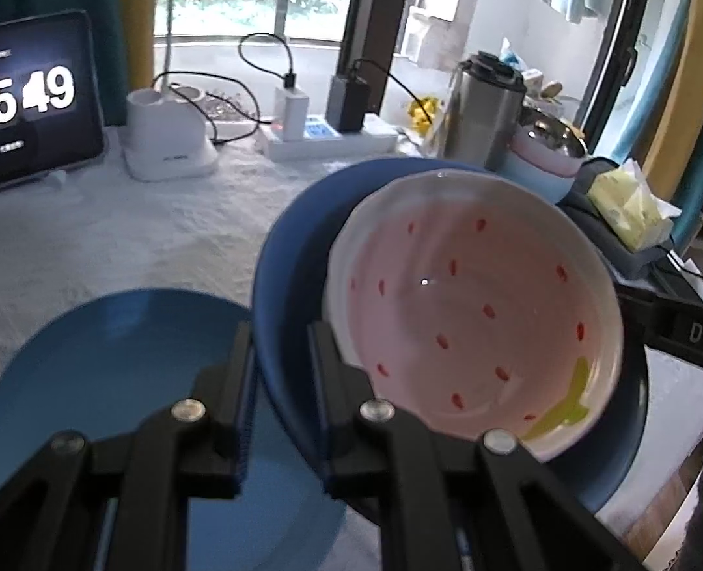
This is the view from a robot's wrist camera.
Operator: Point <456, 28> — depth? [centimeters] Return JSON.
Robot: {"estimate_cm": 194.0}
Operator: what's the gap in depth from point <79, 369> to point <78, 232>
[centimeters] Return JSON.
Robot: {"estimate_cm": 8.9}
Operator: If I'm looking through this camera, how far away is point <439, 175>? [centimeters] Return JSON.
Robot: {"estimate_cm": 16.4}
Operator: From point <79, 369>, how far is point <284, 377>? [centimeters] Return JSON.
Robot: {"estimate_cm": 16.6}
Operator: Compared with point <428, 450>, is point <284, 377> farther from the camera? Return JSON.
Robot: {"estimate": true}
